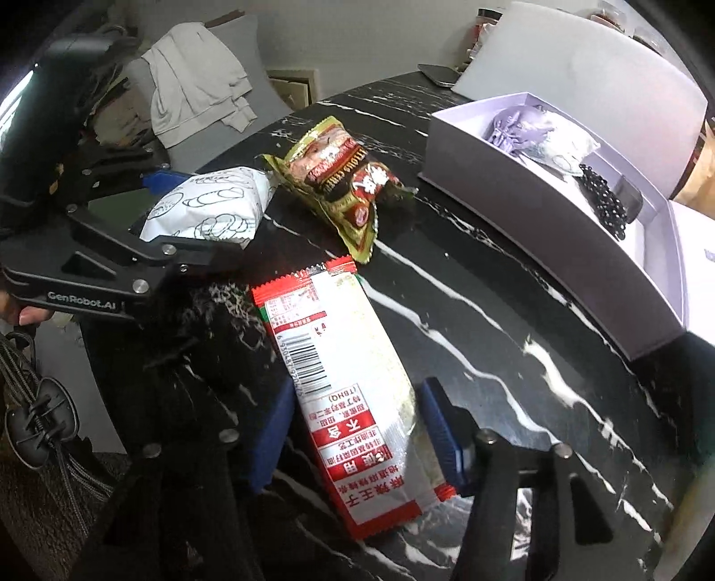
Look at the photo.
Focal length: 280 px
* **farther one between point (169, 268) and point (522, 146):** point (522, 146)
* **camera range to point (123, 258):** 9 centimetres
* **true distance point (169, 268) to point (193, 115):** 82 centimetres
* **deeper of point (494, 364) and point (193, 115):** point (193, 115)
